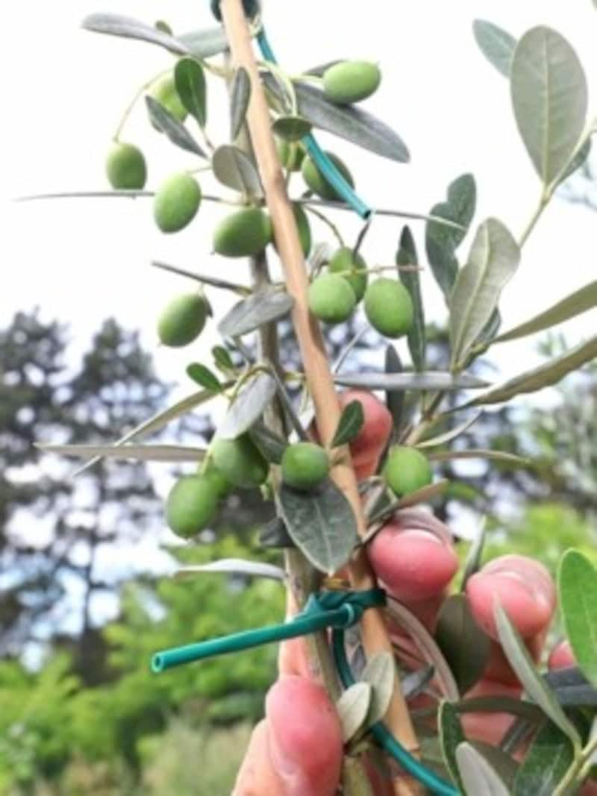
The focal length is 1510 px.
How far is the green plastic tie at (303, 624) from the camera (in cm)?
46.5
